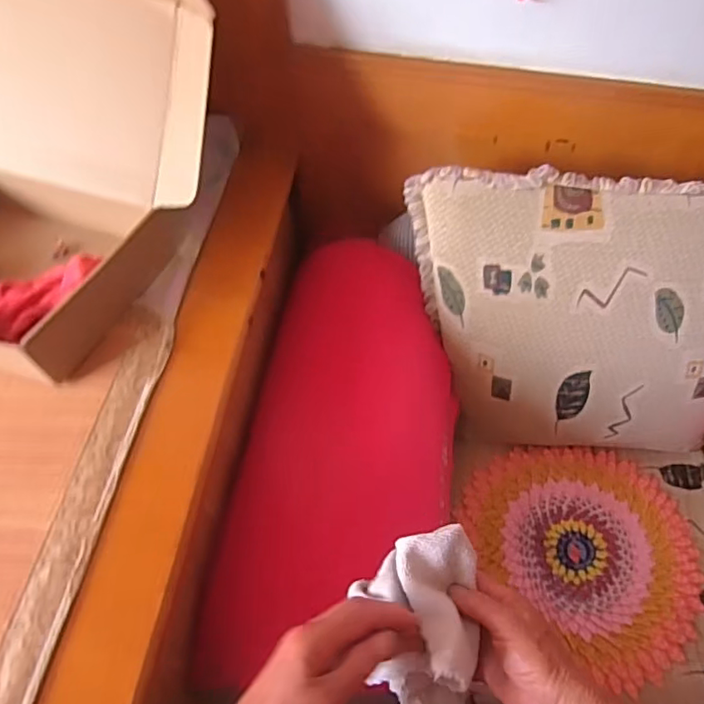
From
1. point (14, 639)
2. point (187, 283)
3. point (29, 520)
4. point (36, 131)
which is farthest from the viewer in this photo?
point (36, 131)

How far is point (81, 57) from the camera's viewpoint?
0.892 meters

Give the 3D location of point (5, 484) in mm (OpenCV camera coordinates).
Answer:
(-365, 151, 687)

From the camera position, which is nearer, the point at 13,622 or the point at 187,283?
the point at 13,622

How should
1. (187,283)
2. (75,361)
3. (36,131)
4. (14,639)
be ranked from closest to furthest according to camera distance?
1. (14,639)
2. (75,361)
3. (187,283)
4. (36,131)

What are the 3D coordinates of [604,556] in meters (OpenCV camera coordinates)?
(0.437, 0.352, 0.869)

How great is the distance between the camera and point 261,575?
74.8 centimetres

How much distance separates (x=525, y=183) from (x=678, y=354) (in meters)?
0.375

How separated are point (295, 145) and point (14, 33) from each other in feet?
1.236

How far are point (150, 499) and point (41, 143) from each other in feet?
1.879

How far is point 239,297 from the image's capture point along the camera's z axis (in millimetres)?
814

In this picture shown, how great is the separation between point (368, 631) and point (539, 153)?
0.799 m

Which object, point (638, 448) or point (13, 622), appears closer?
point (13, 622)

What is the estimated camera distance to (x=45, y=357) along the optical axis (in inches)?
28.47

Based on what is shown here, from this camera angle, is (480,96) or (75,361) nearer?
(75,361)

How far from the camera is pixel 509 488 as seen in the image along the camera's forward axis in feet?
3.192

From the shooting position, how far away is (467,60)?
0.822 metres

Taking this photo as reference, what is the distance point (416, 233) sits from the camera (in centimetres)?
90.2

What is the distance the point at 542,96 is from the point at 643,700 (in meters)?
0.934

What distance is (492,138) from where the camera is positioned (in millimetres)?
899

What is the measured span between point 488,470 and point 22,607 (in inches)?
27.60

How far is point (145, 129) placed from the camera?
0.937 m

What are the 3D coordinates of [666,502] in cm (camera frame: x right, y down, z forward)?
(57.8, 27.6, 91.3)
